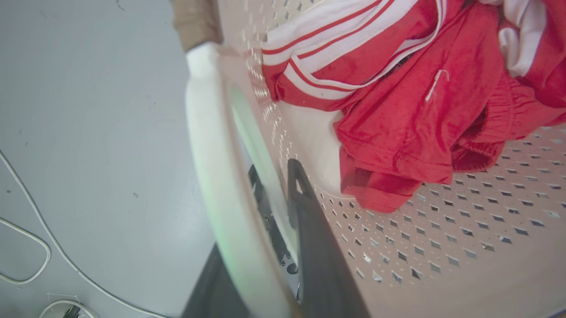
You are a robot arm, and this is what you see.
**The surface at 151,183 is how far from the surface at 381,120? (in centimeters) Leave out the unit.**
48.2

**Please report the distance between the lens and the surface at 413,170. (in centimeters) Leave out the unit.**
22.0

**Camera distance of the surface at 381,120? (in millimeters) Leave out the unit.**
226

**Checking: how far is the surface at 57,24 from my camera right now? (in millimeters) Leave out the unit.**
400

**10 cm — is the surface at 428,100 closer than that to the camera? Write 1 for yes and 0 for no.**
0

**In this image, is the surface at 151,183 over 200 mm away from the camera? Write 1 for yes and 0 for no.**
1

